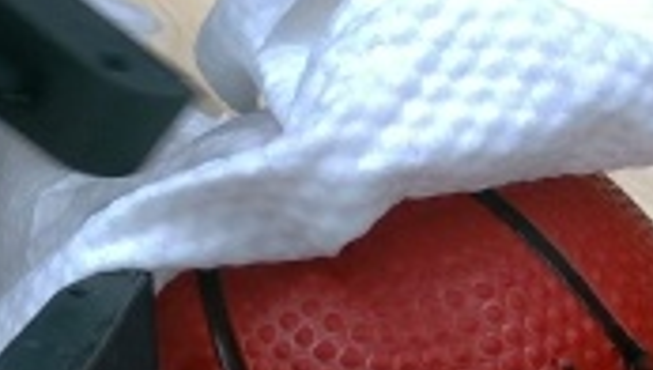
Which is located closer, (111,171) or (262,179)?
(262,179)

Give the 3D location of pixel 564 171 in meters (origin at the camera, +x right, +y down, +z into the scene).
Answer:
(0.030, -0.002, 0.102)

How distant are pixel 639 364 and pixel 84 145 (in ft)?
0.273

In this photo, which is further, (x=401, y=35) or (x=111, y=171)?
(x=111, y=171)

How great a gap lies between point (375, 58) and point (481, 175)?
0.021 metres

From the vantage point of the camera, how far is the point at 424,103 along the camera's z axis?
0.105 meters

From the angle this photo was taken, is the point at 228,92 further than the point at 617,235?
Yes

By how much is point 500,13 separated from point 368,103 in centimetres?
2.0

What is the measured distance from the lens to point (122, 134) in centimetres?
12.2

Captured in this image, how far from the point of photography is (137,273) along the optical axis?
0.095 m

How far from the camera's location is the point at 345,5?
111mm

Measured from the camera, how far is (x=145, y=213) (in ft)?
0.318

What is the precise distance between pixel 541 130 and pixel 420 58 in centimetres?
1.9

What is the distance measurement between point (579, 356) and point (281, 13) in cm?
6.7

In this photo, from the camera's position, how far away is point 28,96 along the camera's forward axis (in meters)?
0.124

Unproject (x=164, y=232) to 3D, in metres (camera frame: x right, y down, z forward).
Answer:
(-0.019, 0.006, 0.097)

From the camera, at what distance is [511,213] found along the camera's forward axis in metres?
0.101

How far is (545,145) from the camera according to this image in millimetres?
106

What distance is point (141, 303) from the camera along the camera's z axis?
9.0 centimetres

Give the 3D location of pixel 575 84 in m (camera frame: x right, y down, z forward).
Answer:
(0.032, -0.013, 0.106)
